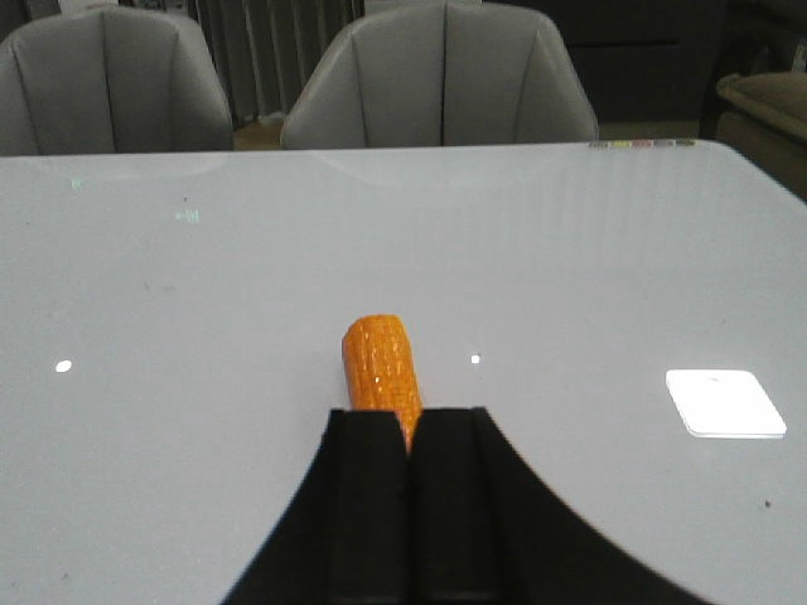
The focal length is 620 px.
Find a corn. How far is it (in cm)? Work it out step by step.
Location: (376, 353)
Endpoints: (348, 390), (415, 377)
Apparent size = sqrt((415 - 348)**2 + (390 - 377)**2) = 68 px
Physical size ~ 4.0 cm
Depth = focal length * physical size / apparent size = 620 * 4.0 / 68 = 36.5 cm
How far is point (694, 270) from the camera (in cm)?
52.9
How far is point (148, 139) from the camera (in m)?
1.158
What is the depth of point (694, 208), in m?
0.643
